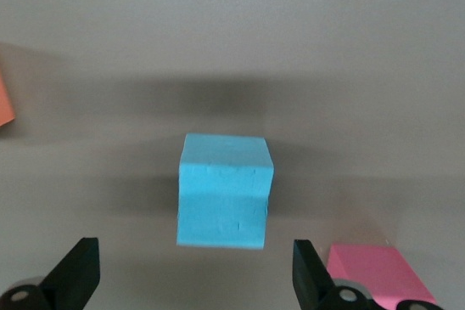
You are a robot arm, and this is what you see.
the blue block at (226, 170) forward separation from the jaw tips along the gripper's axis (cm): 3.9
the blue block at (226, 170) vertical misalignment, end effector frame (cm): up: 3.0
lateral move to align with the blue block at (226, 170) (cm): right: 1.5
